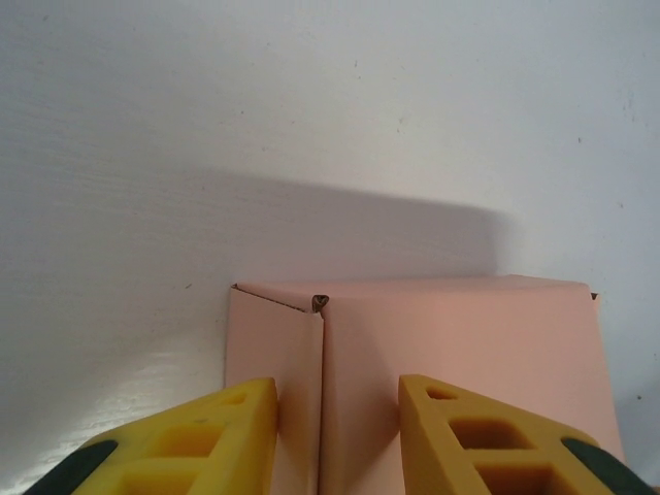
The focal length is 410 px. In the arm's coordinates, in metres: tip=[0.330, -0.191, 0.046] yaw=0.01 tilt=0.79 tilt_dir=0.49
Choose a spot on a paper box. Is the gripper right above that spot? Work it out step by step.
Paper box: at (514, 339)
Going straight down, the gripper lands at: (334, 397)
Error right in the picture: about 0.057 m
Error up in the picture: about 0.003 m
Picture right, in the arm's axes = (cos(yaw), sin(yaw)) = (cos(0.01), sin(0.01)) = (1.000, 0.010)
Picture up, in the arm's axes = (-sin(yaw), cos(yaw)) = (-0.010, 1.000)
Move = error right * picture right + error up * picture up = 0.057 * (1.000, 0.010) + 0.003 * (-0.010, 1.000) = (0.057, 0.004) m
Goal = tip + move = (0.330, -0.191) + (0.057, 0.004) = (0.387, -0.187) m
Length of the move = sqrt(0.057^2 + 0.004^2) = 0.057 m
Lined up (within 0.02 m)? 0.057 >= 0.02, so no
